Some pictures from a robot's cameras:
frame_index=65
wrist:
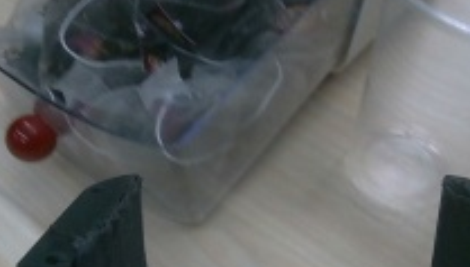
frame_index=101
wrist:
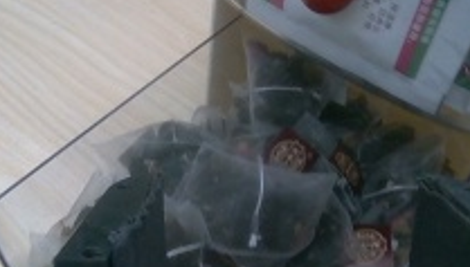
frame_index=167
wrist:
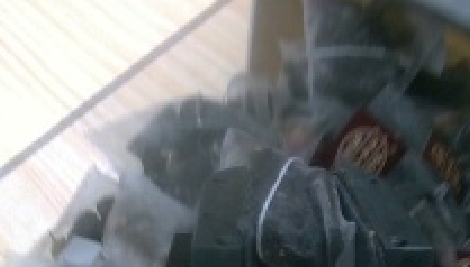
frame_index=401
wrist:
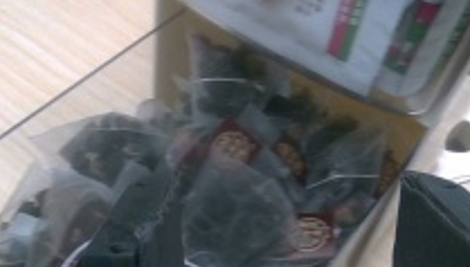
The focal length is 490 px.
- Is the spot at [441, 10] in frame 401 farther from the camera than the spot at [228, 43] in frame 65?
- No.
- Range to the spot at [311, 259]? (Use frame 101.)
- 0.183 metres.
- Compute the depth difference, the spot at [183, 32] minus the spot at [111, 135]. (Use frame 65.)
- 0.054 metres.
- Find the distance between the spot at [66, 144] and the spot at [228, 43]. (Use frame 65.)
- 0.076 metres.
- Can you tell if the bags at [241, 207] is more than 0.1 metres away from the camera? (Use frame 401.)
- Yes.
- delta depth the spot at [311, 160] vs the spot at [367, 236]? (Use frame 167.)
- 0.038 metres.
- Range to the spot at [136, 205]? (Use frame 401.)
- 0.087 metres.
